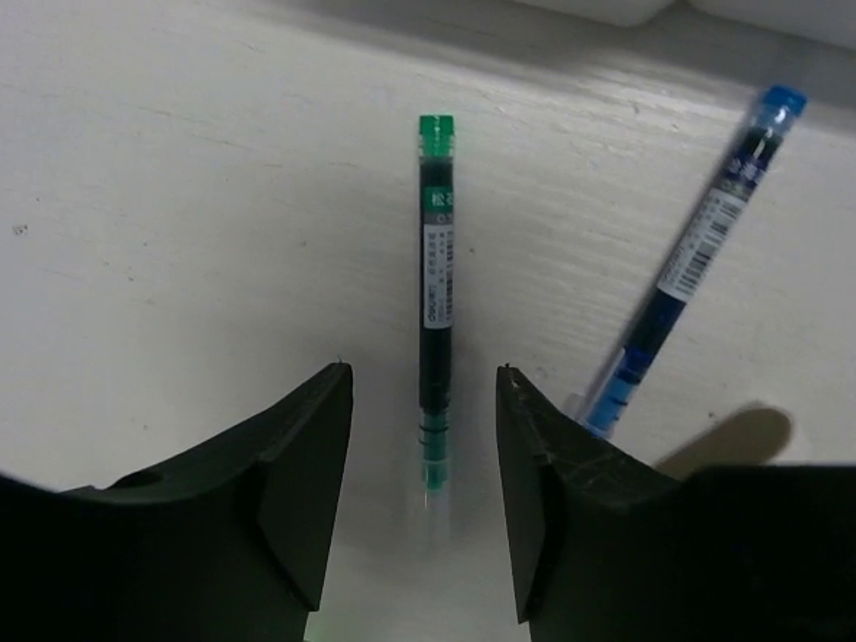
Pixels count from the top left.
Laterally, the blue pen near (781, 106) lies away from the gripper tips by 0.090 metres to the right.
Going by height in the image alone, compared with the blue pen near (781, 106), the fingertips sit lower.
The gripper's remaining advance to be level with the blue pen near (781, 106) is 0.048 metres.
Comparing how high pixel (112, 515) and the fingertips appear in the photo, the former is lower.
